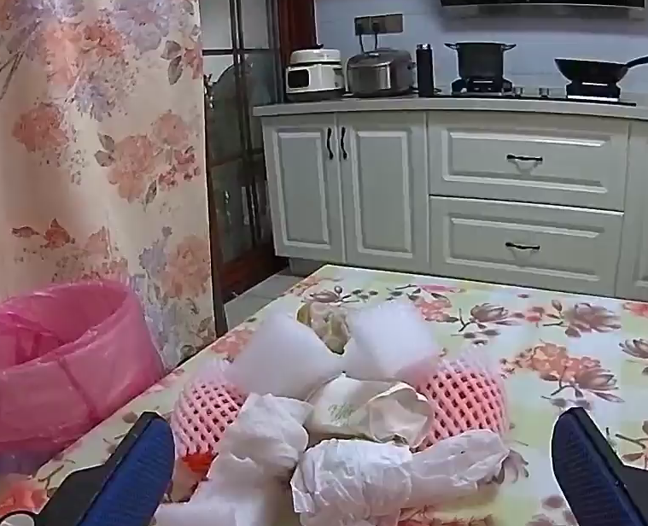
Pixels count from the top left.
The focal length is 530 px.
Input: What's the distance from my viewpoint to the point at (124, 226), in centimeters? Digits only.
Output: 81.3
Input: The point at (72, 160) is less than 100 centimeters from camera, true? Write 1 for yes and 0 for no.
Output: 1
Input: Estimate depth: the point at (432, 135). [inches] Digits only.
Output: 74.2
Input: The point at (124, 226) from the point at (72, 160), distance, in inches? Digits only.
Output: 6.2
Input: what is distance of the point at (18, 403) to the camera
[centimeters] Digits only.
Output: 41.4
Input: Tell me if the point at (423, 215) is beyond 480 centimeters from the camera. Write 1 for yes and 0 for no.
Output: 0
